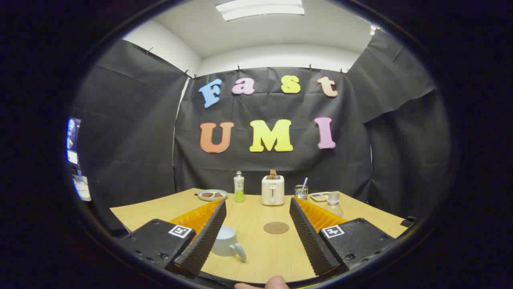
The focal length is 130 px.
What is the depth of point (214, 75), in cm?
121.9
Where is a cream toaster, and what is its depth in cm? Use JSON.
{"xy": [272, 190], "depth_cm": 65.9}
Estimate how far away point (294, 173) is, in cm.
93.9
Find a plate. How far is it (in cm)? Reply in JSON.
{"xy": [212, 195], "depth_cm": 73.5}
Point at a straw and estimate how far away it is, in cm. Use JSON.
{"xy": [305, 182], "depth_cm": 77.6}
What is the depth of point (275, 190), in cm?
65.8
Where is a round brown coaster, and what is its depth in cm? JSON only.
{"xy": [276, 227], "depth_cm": 39.1}
